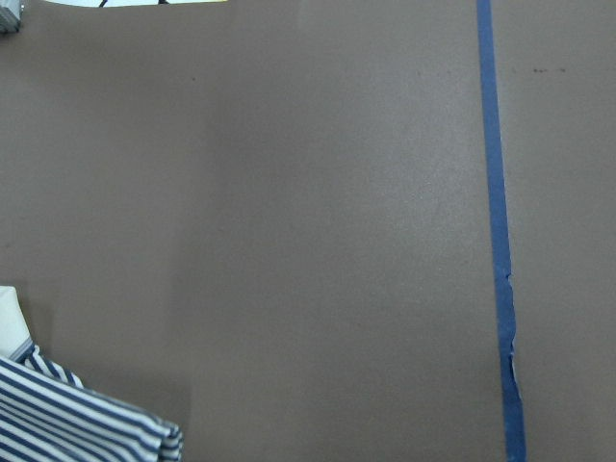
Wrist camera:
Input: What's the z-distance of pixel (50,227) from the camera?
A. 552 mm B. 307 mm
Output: B
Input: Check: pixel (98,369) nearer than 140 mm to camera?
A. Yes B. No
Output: B
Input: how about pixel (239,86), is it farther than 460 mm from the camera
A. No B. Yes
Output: A
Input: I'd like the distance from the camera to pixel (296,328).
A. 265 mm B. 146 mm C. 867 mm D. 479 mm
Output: A
